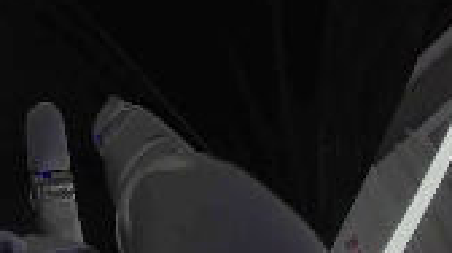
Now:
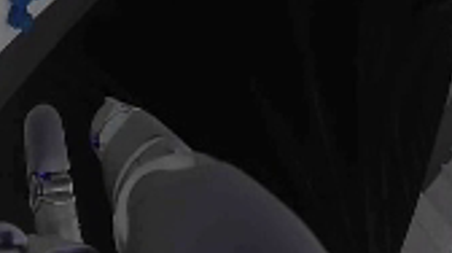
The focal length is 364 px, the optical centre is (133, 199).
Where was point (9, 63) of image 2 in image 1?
out of view
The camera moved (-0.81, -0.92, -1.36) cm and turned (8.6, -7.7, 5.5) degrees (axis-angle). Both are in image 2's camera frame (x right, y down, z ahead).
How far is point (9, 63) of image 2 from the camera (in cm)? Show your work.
Match in image 1: out of view, so can't triangulate
Depth ~ 41.4 cm
